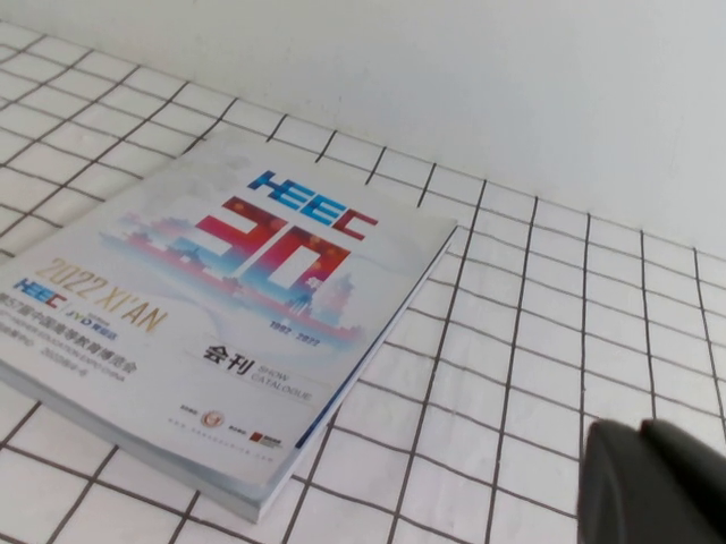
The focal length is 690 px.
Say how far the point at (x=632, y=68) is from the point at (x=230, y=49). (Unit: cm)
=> About 34.9 centimetres
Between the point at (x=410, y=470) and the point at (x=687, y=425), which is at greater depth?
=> The point at (x=687, y=425)
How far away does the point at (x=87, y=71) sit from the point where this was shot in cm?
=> About 64.1 centimetres
